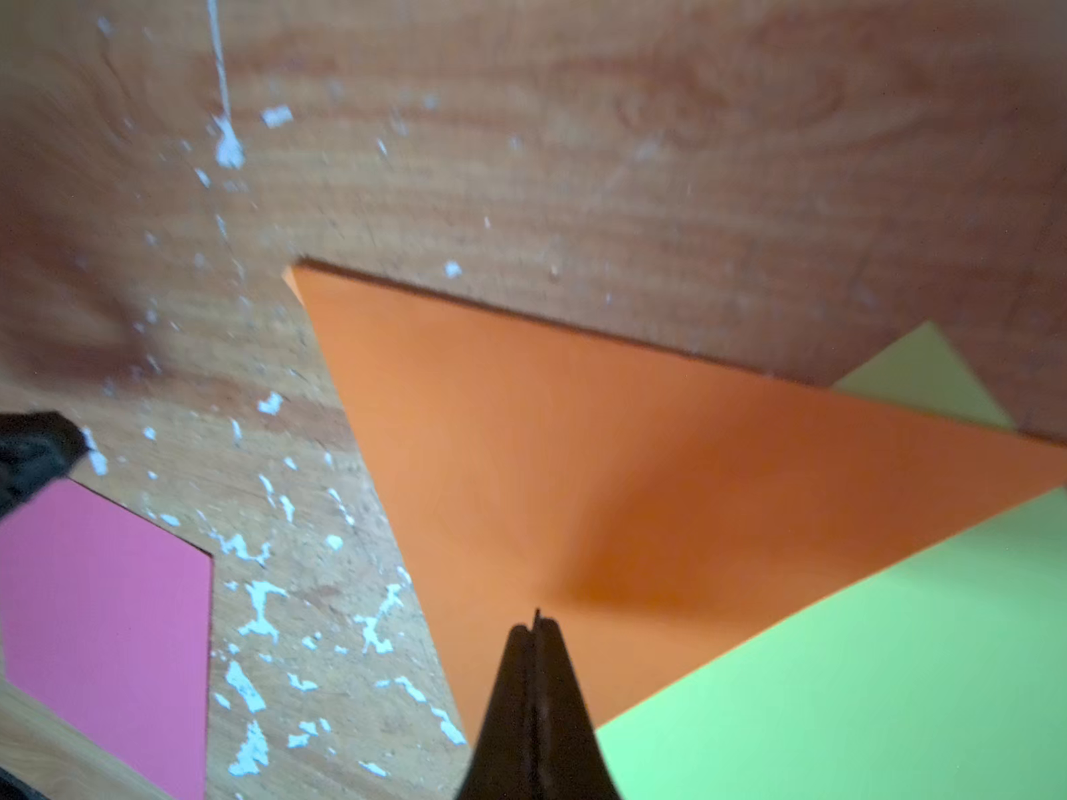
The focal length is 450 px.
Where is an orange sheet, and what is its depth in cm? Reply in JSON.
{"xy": [635, 489], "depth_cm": 12.4}
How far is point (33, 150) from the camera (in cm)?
17.0
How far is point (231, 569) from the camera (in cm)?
18.2
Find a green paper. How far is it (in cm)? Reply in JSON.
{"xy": [987, 675], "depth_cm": 10.7}
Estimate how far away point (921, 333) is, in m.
0.10
